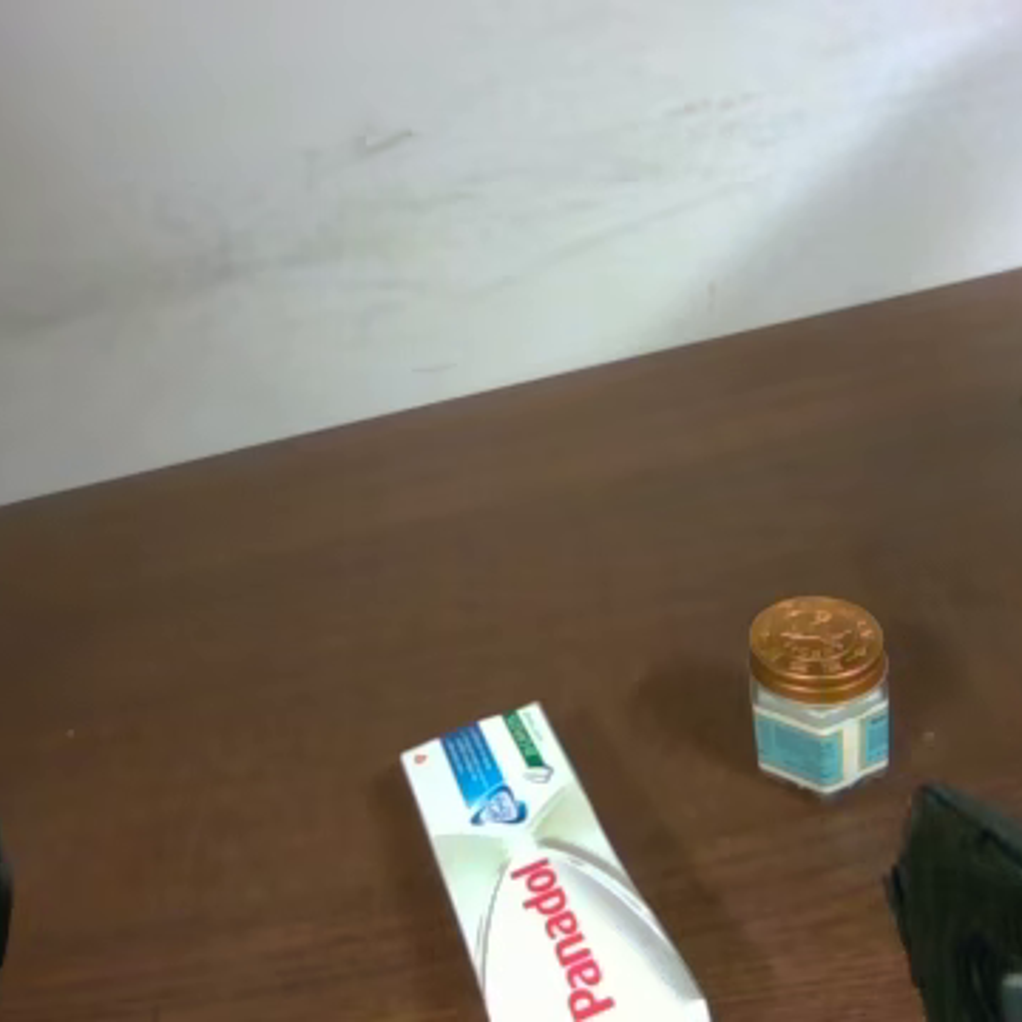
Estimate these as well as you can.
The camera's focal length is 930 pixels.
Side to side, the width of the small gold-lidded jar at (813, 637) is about 4 cm.
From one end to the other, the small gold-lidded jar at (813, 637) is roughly 6 cm.
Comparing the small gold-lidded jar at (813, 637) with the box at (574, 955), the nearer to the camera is the box.
